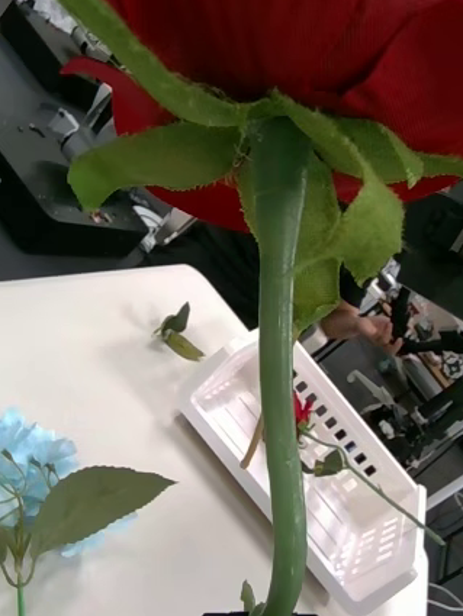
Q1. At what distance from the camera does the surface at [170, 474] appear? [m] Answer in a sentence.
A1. The surface at [170, 474] lies at roughly 0.64 meters from the camera.

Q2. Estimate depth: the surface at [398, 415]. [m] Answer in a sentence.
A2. By my estimate, the surface at [398, 415] is 1.26 meters from the camera.

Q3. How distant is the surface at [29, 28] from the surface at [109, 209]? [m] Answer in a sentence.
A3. The distance of the surface at [109, 209] from the surface at [29, 28] is about 1.63 meters.

